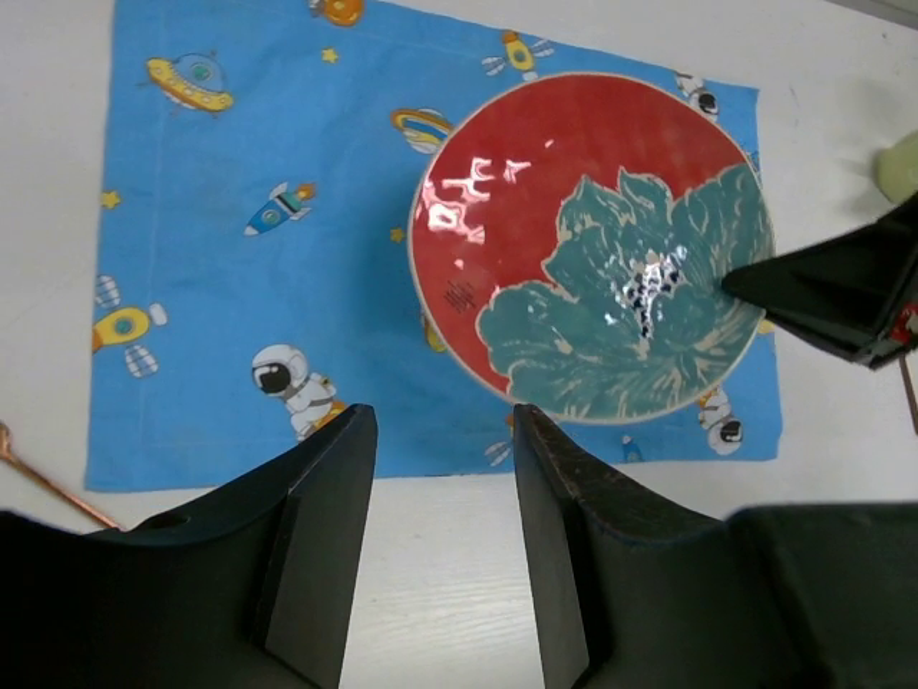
The real-world width of the plate near column 588, row 208 is close to seven inches.
The nearer to the camera, of the cloth near column 278, row 128 and the plate near column 588, row 208, is the plate.
